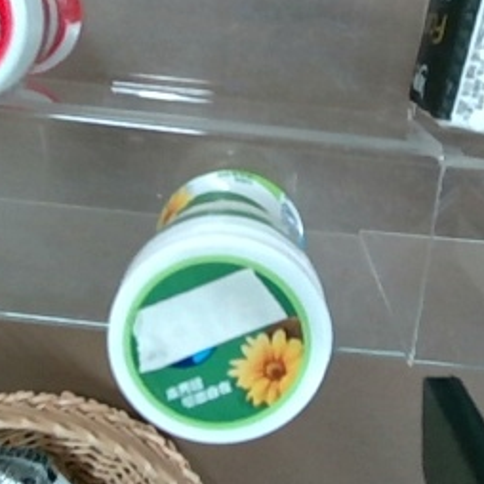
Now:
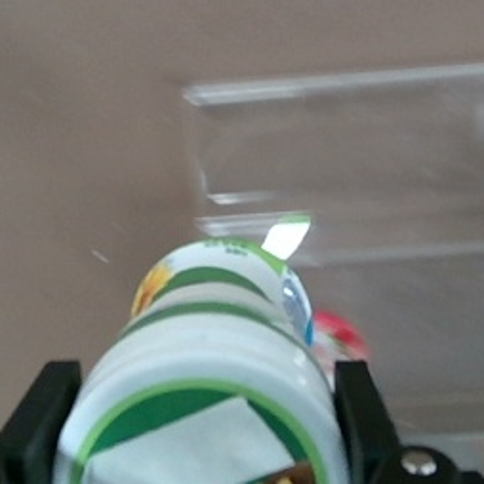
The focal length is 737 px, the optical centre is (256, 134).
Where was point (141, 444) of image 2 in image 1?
moved
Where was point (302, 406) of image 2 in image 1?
moved
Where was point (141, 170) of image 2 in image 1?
out of view
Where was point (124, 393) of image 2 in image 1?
moved
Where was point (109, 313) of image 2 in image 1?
out of view
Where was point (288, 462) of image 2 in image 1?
moved
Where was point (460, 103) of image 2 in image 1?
out of view
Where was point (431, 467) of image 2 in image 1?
on the gripper
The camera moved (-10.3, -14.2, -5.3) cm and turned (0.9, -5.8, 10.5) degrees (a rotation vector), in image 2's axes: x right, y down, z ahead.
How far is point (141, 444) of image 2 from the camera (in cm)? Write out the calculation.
In image 1: it moved, so can't triangulate
Depth by eye: about 12.8 cm
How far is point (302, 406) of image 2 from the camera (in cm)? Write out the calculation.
In image 1: it moved, so can't triangulate
Depth by eye: about 12.9 cm
